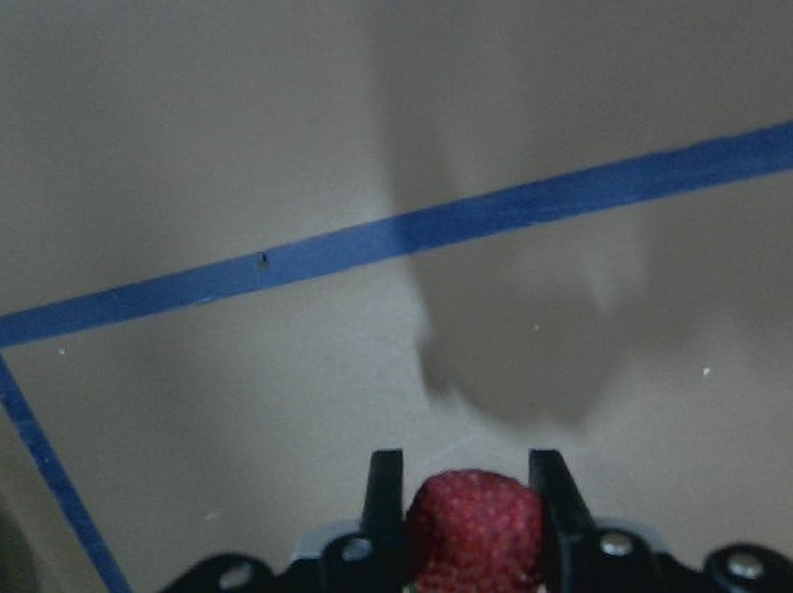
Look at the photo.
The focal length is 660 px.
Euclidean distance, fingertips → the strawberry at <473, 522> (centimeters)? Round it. 3 centimeters.
